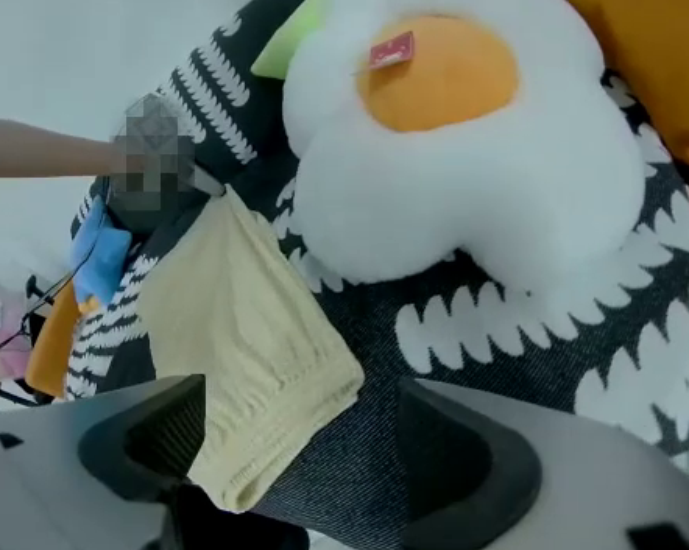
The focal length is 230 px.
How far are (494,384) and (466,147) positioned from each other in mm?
127

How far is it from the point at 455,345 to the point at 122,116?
0.82m

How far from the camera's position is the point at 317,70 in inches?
7.20

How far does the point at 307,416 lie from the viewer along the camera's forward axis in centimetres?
14.3

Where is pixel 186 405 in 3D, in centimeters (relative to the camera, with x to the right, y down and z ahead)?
(-5.1, 4.5, 6.2)

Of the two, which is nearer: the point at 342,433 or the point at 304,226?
the point at 342,433

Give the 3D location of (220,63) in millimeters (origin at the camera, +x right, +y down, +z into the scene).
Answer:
(-218, -411, 311)

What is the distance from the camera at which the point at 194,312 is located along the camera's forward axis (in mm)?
231

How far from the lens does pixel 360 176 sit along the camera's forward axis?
5.82 inches

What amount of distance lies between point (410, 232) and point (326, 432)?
133 mm

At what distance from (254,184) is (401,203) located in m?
0.32

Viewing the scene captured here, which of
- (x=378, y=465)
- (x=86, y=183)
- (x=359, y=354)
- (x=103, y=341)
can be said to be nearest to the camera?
(x=378, y=465)

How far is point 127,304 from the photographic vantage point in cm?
39.5

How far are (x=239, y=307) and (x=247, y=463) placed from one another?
0.426 feet

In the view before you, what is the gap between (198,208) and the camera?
1.566ft

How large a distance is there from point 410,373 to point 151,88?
737mm

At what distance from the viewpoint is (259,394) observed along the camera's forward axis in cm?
15.6

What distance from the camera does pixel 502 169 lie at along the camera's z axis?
110 millimetres

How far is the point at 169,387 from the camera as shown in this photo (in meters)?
0.06

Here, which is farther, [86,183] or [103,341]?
[86,183]

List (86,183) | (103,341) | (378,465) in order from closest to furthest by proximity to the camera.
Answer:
(378,465)
(103,341)
(86,183)

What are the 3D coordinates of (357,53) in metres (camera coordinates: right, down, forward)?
(0.021, -0.192, 0.161)

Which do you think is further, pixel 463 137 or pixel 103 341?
pixel 103 341
